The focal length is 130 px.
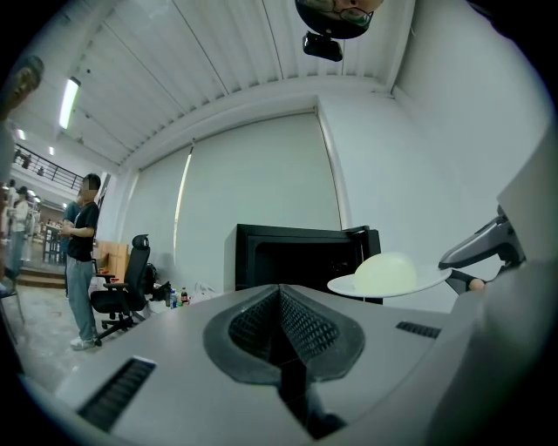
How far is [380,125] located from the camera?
2.880ft

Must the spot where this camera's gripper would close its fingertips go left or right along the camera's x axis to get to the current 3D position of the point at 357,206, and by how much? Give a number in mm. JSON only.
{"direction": "right", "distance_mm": 528}

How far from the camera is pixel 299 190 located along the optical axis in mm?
1167

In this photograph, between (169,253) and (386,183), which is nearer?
(386,183)

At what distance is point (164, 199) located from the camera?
1571 millimetres

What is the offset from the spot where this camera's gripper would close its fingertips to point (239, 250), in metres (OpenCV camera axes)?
(-0.074, 0.000, 0.116)

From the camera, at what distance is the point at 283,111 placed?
1.337m

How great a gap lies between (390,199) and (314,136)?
996 mm

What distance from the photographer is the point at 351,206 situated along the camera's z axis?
31.50 inches

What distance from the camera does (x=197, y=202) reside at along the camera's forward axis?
1.398m

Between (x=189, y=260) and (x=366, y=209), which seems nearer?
(x=366, y=209)

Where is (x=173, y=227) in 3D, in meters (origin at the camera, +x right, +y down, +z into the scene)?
(-1.304, 0.090, 1.420)

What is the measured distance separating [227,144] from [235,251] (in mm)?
1724

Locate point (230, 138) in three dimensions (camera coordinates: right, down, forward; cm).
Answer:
(-60.2, -108.8, 150.4)

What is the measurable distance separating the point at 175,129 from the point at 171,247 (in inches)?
71.28

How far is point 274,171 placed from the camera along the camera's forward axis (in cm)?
126.0

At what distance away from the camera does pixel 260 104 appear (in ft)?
4.182

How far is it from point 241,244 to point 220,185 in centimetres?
134.7

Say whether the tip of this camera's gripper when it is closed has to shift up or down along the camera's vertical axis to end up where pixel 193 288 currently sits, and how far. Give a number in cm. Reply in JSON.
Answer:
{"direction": "down", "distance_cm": 69.5}

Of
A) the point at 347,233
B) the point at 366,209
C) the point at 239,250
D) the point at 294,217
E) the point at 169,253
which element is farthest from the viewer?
the point at 169,253

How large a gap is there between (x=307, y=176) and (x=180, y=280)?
70.86 inches

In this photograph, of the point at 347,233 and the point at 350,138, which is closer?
the point at 347,233

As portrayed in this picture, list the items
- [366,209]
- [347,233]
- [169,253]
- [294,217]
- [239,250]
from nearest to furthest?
[239,250] < [347,233] < [366,209] < [294,217] < [169,253]

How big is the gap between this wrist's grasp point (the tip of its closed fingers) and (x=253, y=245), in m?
0.138

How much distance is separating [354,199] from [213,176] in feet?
4.807

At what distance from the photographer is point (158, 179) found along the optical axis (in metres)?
1.730

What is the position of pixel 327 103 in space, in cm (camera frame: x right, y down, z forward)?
(52.7, -122.2, 103.7)
